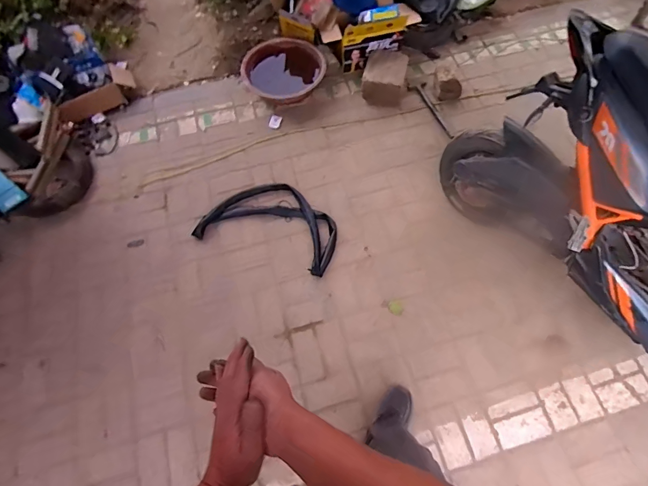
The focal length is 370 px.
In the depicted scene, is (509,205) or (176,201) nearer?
(509,205)

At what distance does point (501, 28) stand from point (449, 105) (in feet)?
1.946

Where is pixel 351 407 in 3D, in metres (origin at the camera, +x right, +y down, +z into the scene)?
(0.095, 0.568, 1.278)

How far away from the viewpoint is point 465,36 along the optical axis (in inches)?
73.40

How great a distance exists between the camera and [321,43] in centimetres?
172.9

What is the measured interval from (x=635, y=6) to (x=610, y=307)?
172.8 centimetres

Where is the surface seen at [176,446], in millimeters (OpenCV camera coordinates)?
(-488, 674, 1255)

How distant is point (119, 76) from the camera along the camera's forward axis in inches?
65.46

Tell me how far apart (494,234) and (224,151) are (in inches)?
45.72

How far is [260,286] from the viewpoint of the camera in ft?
4.723

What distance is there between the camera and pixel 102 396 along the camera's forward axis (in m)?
1.276

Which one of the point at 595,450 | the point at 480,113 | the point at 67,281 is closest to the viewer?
the point at 595,450

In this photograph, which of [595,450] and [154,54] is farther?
[154,54]

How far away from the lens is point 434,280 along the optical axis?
140.3cm

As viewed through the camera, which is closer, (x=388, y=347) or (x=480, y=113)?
(x=388, y=347)

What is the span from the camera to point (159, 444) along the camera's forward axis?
1251 mm

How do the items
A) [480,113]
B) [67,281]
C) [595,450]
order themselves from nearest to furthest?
[595,450]
[67,281]
[480,113]

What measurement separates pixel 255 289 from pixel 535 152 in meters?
1.098

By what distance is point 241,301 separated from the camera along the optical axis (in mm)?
1416

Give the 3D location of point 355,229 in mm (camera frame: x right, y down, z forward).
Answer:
(133, -56, 1510)

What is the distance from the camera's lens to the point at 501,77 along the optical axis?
1749 millimetres

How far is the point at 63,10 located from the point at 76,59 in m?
0.246

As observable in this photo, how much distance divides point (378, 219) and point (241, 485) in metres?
1.228
